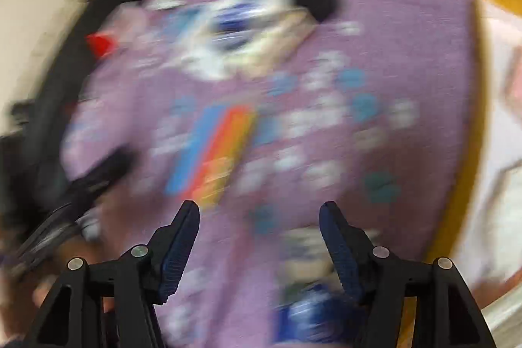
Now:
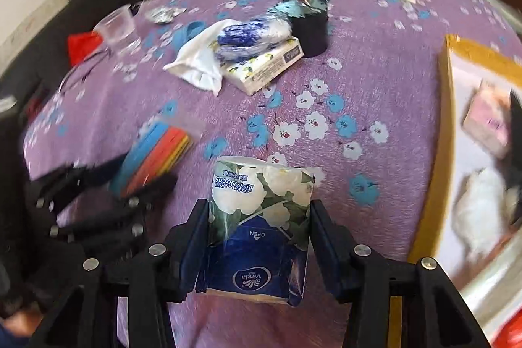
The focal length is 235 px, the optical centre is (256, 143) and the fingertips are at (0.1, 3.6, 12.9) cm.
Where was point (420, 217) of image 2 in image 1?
[442, 217]
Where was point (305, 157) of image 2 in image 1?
[316, 150]
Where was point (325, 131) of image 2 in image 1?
[340, 116]
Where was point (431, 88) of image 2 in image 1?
[465, 49]
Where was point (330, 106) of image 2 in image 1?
[345, 84]
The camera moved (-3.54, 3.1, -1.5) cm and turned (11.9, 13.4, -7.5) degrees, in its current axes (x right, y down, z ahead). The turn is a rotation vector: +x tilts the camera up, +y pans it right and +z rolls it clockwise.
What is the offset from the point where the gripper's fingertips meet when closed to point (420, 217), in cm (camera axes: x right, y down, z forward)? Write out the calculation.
Match in image 1: (442, 217)
Lens distortion: too large to triangulate
Depth by eye ≈ 13.0 cm
Right of the camera ≈ 11.6 cm
Down from the camera ≈ 5.2 cm
Offset = (right, down, depth) − fingertips = (11.6, 5.2, 13.0) − (0.1, 3.6, 12.9) = (11.5, 1.6, 0.1) cm
Is that point where the fingertips would close? no
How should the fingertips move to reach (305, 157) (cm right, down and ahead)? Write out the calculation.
Match in image 1: (316, 150)
Lens distortion: small
Corrected for the turn = (316, 150) rotated by (-11.9, -13.4, 7.5) degrees = (256, 203)
Shift in x = 256 − 305 = -49 px
Pixels from centre = 256 − 256 = 0 px
Depth = (focal length × move right − pixels from centre × move ahead) ÷ shift = (235 × (-3.54) − 0 × (-1.5)) ÷ (-49) = (-831.9 − 0) ÷ (-49) = -831.9 ÷ (-49) = 17.0 cm
Right of the camera = (x − centre x) × depth ÷ focal length = (305 − 256) × 17.0 ÷ 235 = 3.5 cm
Down from the camera = (y − centre y) × depth ÷ focal length = (157 − 143) × 17.0 ÷ 235 = 1.0 cm
Offset = (right, down, depth) − fingertips = (3.5, 1.0, 17.0) − (0.1, 3.6, 12.9) = (3.4, -2.6, 4.1) cm
Is that point where the fingertips would close? no
